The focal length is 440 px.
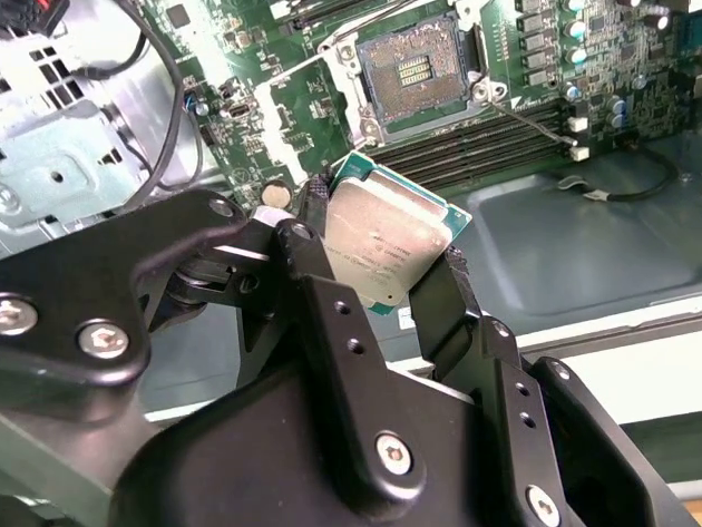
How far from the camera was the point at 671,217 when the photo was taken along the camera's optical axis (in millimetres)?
232

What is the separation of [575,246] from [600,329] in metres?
0.071

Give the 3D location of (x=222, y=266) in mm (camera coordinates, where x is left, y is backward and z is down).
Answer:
(30, -103, 1)

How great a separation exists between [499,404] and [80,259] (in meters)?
0.081

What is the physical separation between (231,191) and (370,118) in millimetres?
112

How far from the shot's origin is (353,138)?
0.278 m

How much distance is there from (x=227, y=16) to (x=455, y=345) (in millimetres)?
231

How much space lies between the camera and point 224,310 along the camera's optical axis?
0.299 metres

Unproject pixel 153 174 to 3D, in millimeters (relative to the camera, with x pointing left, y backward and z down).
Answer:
(108, -239, -49)

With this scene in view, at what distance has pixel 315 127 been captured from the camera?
11.32 inches

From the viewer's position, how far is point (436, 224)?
145mm

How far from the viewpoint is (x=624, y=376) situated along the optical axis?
0.651ft

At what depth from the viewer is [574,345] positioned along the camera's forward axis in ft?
0.620

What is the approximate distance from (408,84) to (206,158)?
0.497 feet

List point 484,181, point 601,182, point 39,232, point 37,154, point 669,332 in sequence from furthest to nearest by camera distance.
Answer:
point 484,181 > point 601,182 > point 39,232 > point 37,154 > point 669,332

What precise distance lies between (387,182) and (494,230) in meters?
0.157

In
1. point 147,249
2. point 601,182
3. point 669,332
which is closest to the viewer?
point 147,249

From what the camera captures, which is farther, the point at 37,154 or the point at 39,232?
the point at 39,232

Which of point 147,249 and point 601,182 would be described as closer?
point 147,249

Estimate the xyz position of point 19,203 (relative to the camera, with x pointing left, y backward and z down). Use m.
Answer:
(0.176, -0.230, -0.032)

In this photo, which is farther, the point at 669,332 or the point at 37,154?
the point at 37,154

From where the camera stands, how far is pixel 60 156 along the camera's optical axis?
0.706ft

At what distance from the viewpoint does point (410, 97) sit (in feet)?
0.895
